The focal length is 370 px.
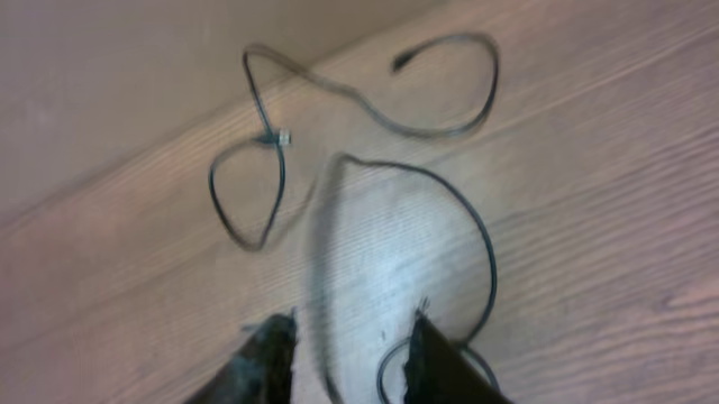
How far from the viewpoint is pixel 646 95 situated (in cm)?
35.4

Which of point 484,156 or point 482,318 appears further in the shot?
point 484,156

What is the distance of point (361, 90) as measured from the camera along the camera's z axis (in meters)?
0.419

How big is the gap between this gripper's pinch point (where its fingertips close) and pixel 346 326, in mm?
292

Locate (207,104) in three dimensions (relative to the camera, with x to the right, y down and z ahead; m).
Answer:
(-0.179, -0.114, 0.435)

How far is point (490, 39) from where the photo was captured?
1.306ft

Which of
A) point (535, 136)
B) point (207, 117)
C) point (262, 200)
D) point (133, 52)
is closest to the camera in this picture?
point (133, 52)

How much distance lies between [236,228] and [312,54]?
220 mm

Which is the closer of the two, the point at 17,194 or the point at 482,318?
the point at 482,318

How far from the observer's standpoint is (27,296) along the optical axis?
462 mm

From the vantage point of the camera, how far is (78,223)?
1.534ft

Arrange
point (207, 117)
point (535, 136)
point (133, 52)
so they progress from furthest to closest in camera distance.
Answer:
point (207, 117) > point (535, 136) > point (133, 52)

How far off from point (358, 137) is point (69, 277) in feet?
1.326

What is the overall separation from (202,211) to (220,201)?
2.6 centimetres

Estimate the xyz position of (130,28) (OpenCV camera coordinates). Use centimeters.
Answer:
(-19.4, -14.7, 31.0)

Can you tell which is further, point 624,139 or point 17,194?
point 17,194

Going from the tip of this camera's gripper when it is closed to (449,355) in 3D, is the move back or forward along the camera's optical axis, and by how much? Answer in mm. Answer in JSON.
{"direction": "back", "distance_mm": 25}

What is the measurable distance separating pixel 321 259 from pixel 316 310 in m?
0.053

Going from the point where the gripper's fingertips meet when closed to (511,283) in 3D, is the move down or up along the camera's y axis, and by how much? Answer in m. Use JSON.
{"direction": "down", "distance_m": 0.045}

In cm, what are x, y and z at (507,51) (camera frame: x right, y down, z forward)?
(16.3, -16.1, 39.2)

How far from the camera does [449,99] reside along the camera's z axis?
39.5 centimetres

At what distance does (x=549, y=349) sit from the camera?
0.330 metres

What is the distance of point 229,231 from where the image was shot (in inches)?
16.51

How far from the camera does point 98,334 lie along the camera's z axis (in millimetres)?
430

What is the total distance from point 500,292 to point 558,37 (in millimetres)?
274

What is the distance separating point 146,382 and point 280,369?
430mm

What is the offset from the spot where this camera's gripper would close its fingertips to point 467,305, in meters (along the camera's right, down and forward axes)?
(0.108, 0.067, 0.256)
